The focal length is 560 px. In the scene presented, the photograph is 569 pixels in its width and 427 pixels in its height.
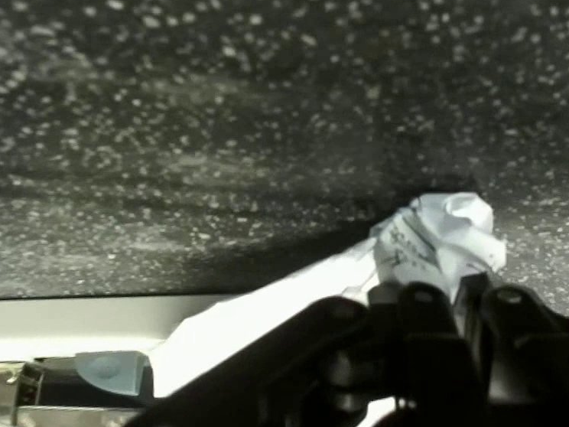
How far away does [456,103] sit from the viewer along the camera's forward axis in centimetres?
12.3

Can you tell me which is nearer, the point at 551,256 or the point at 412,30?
the point at 412,30

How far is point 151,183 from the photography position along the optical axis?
0.538ft

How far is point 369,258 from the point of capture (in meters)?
0.173

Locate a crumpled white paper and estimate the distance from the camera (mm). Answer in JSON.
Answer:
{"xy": [441, 233], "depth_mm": 153}

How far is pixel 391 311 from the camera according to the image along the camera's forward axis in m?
0.127

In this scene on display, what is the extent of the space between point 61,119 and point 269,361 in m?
0.077

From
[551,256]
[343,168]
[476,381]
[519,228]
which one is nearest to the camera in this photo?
[476,381]

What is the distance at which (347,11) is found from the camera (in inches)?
3.93

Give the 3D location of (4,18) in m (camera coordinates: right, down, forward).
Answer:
(-0.051, -0.036, 0.107)

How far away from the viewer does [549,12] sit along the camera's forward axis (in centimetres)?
9.7

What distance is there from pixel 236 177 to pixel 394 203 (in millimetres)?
49

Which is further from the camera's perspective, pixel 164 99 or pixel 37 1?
pixel 164 99

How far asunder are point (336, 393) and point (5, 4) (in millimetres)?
100

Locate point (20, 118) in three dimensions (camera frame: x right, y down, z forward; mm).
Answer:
(-62, -23, 137)

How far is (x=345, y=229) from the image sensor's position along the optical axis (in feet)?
0.621

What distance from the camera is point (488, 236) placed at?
152 millimetres

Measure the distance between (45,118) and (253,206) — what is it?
0.064 metres
